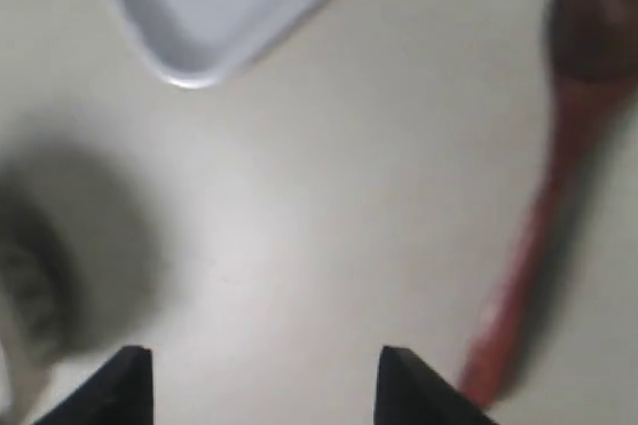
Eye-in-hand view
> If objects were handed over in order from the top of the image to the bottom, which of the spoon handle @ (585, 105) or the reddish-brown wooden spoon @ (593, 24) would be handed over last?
the spoon handle
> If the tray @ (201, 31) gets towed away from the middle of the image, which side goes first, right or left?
left
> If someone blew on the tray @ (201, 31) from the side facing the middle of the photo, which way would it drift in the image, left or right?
left
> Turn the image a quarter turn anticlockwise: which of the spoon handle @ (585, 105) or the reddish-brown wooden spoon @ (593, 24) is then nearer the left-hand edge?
the reddish-brown wooden spoon
